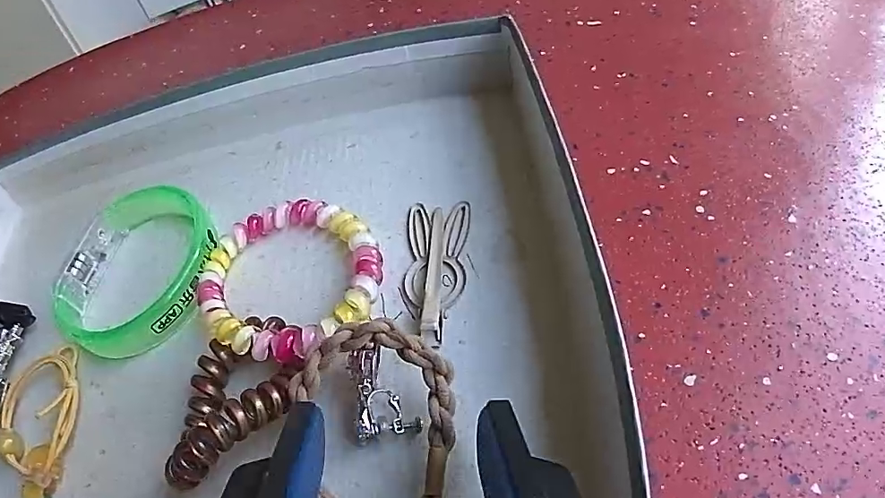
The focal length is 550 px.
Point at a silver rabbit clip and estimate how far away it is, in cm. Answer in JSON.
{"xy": [434, 280], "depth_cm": 17.0}
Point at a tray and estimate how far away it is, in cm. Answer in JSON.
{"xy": [439, 115], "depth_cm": 21.9}
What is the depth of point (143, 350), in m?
0.183
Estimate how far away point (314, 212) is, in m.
0.192
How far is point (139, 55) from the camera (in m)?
0.340
